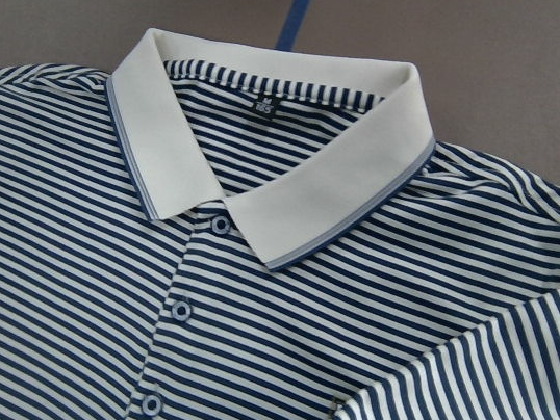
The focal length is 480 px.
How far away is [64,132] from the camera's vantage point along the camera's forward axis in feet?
0.968

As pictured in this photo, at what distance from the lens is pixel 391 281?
240 mm

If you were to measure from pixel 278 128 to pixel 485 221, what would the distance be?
4.79 inches

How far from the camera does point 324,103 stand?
0.261m

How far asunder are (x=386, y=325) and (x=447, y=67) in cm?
14.6

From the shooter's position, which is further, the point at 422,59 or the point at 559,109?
the point at 422,59

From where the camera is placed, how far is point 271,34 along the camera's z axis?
29.4cm

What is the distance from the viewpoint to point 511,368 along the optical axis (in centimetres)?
20.4

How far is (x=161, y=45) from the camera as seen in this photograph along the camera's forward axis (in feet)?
0.961

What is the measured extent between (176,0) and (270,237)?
0.562 ft

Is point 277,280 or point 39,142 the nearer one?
point 277,280

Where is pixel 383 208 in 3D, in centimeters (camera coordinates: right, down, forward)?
(5.3, -0.1, 24.7)

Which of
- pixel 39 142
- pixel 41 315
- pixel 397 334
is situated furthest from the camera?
pixel 39 142

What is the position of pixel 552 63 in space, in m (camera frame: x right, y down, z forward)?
(0.145, -0.078, 0.259)

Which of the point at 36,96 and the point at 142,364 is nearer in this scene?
the point at 142,364

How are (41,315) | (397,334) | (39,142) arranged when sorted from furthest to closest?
(39,142)
(41,315)
(397,334)

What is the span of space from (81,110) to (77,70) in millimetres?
27

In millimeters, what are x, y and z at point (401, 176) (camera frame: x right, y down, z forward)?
(61, -17, 243)

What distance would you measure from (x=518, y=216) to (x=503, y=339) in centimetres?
6.5

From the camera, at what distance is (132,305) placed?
0.258 m

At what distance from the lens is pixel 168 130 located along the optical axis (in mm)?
278

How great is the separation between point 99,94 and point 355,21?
160 mm

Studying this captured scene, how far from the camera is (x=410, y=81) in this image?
0.791 ft
